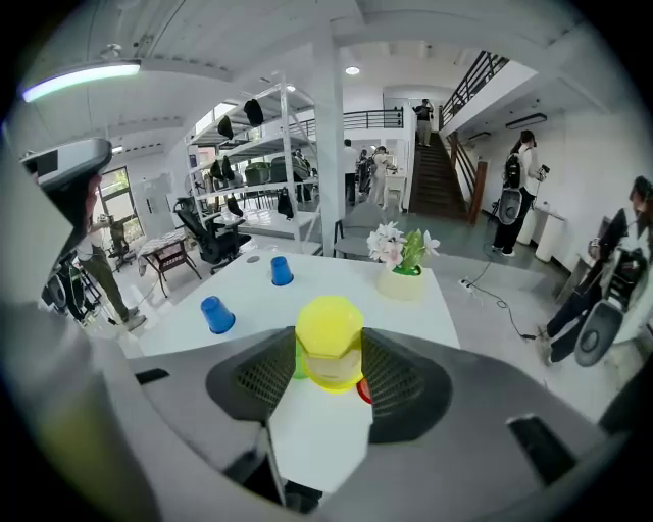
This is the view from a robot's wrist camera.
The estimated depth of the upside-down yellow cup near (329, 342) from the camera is 0.10 m.
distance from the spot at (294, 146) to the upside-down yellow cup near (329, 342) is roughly 1.99 m
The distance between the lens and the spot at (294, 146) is 1.53 m.
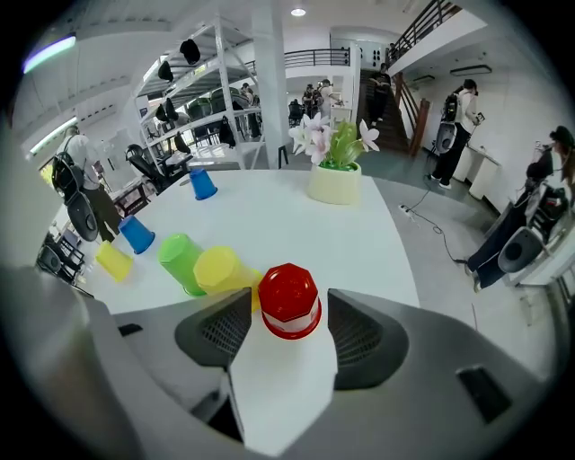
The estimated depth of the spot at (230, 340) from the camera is 0.07 m.
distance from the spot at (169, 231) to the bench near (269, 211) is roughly 0.26 m
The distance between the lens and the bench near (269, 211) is 0.30 m.
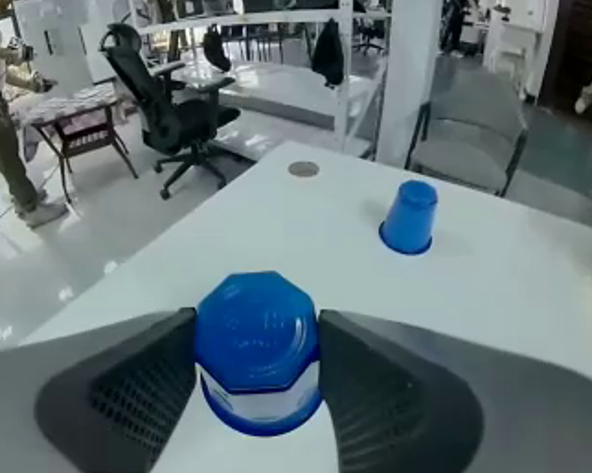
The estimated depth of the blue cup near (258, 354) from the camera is 0.10 m.
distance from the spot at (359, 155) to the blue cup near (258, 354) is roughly 1.79 m
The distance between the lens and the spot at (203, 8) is 1.39 m.
